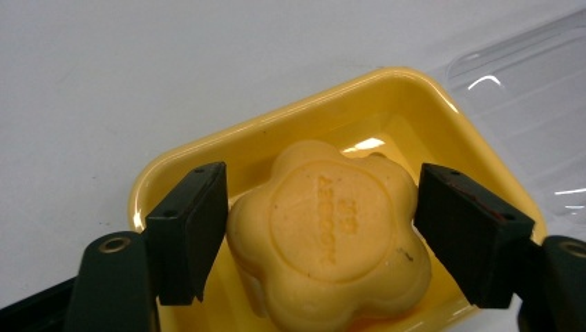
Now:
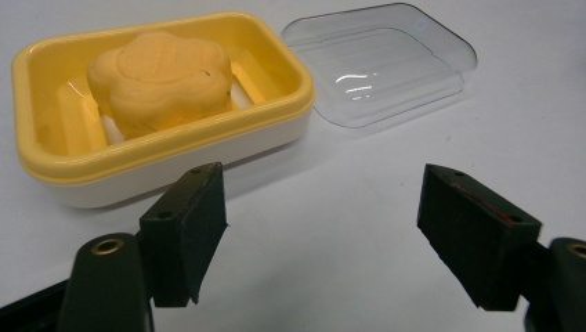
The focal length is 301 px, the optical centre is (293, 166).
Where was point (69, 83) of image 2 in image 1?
hidden
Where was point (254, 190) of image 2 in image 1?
out of view
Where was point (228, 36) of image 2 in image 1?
[382, 101]
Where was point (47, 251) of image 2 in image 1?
out of view
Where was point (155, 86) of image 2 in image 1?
[334, 288]
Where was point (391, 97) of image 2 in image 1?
out of view
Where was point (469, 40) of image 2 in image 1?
out of view
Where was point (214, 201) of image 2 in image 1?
on the gripper
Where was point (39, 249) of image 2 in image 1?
out of view
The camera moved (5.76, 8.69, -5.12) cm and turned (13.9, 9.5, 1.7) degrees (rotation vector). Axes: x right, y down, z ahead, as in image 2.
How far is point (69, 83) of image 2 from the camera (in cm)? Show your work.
Same point in image 1: hidden, so can't triangulate
Estimated depth ≈ 16.1 cm
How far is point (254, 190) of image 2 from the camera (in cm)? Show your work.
Same point in image 1: out of view, so can't triangulate
Estimated depth ≈ 15.3 cm
